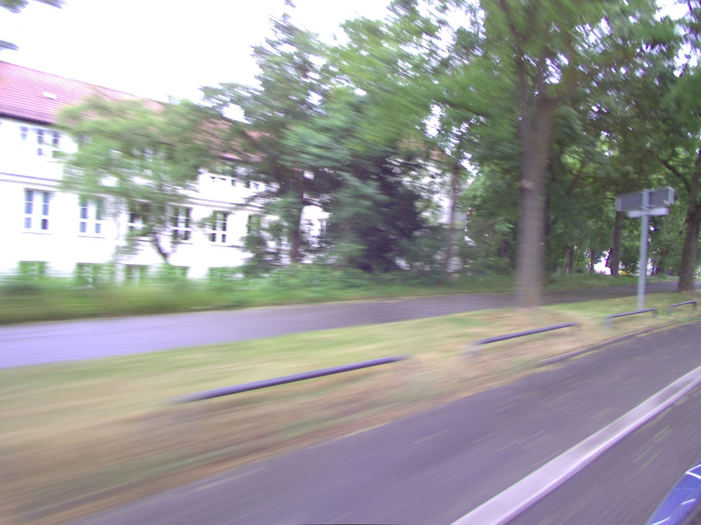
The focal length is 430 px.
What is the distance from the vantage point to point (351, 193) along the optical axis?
11.8m

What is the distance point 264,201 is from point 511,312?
49.6ft

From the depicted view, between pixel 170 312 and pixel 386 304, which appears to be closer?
pixel 170 312

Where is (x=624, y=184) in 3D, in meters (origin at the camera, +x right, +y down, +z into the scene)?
(13.43, -3.69, 21.30)

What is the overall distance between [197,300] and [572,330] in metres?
6.82

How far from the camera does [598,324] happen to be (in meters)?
7.77

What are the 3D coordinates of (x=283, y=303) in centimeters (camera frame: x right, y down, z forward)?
(-149, 88, 973)

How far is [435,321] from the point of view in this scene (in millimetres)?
7602

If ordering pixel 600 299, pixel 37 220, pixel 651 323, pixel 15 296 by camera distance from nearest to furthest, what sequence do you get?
pixel 15 296, pixel 651 323, pixel 600 299, pixel 37 220

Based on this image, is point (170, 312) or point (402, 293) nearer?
point (170, 312)

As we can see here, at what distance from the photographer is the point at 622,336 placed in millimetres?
7614

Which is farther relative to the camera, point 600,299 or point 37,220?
point 37,220

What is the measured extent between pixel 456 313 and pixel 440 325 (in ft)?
4.53

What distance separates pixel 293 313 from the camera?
8.39m

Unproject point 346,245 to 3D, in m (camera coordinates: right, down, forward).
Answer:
(-0.11, -0.43, 11.74)

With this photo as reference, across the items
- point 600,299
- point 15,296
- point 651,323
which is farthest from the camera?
point 600,299

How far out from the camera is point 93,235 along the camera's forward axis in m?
27.3

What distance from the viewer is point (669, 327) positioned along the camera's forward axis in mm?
9140

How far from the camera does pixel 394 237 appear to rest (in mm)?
15029

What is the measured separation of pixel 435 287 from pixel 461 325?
6724mm

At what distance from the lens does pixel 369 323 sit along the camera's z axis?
7242 mm

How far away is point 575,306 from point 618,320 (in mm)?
2222

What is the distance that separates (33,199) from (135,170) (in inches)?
445
